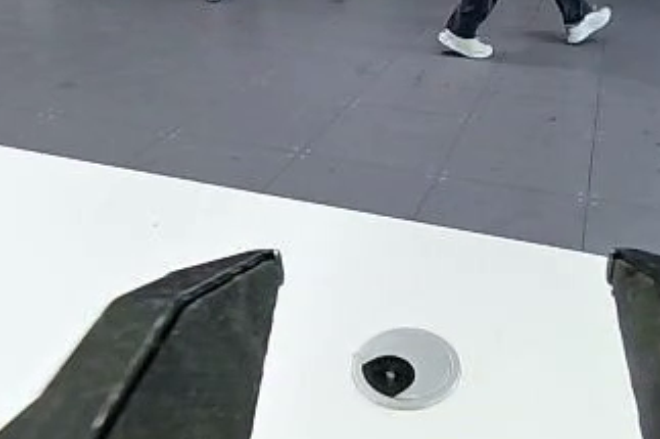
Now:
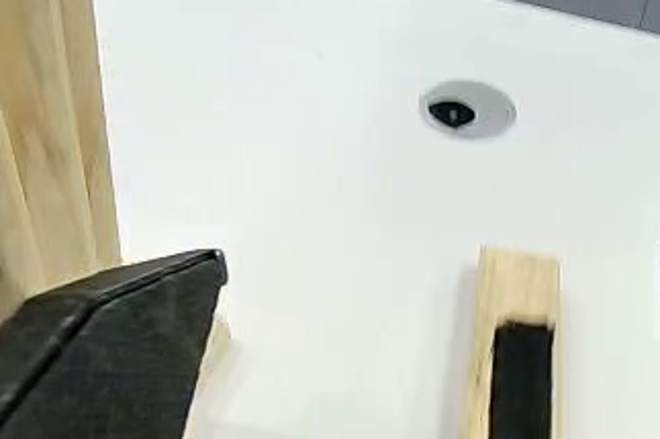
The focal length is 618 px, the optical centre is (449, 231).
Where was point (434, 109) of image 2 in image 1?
[367, 381]
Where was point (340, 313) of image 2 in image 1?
out of view
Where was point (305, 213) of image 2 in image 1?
out of view
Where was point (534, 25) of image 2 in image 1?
[473, 263]
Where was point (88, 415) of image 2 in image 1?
on the gripper
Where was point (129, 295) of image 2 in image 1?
on the gripper
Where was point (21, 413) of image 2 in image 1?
on the gripper
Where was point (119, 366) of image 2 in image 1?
on the gripper
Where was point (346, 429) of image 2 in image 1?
out of view
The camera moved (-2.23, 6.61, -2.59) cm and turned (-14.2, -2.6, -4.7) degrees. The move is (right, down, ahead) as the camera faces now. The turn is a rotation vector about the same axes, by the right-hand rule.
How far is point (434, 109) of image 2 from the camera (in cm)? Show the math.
Match in image 1: (367, 381)
Lens distortion: small
Corrected for the turn = (367, 381) rotated by (14.2, 2.6, 4.7) degrees = (392, 219)
Disparity in y = 219 - 109 = 110 px
Pixels from centre = 219 - 231 = -12 px
Depth = (focal length × move down - pixels from centre × move ahead) / disparity = (618 × 6.61 - (-12) × (-2.59)) / 110 = (4084.98 - 31.08) / 110 = 4053.9 / 110 = 36.9 cm
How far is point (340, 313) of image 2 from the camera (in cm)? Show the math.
Match in image 1: out of view, so can't triangulate
Depth ≈ 26.9 cm
